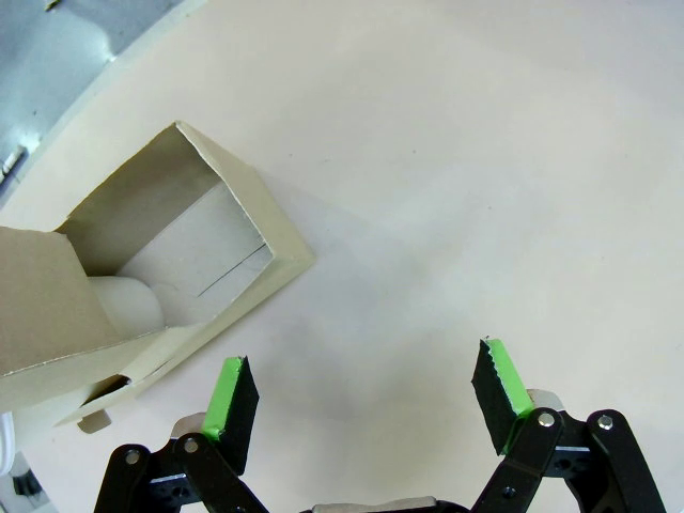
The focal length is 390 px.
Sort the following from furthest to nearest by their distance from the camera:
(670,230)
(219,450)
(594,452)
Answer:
1. (670,230)
2. (219,450)
3. (594,452)

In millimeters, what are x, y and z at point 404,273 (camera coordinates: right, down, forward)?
(39, 7, 238)

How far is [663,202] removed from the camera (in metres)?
0.212

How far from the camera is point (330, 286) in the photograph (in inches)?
9.59

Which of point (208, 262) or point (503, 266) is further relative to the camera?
point (208, 262)

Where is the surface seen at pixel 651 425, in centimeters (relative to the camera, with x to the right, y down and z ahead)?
(23.1, 12.2, 20.3)

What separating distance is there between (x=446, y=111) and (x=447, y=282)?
113 mm

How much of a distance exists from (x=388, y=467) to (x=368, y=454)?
1.7cm

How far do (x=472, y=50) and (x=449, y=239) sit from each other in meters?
0.141

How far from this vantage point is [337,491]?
235mm

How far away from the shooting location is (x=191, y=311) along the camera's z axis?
25.6 cm

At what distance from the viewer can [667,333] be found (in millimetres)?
206

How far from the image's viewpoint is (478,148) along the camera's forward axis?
23.5 cm

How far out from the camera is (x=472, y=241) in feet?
0.763

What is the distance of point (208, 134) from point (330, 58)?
0.104 m

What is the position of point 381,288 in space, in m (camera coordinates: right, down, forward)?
(0.024, 0.016, 0.239)

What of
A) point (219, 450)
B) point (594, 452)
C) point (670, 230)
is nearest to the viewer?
point (594, 452)

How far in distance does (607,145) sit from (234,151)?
267 mm

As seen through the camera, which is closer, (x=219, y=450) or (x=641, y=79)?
(x=219, y=450)

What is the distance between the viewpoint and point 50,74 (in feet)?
4.700

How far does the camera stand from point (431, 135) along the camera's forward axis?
0.240 meters

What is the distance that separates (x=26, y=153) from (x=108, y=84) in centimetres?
180.4

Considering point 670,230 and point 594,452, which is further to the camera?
point 670,230
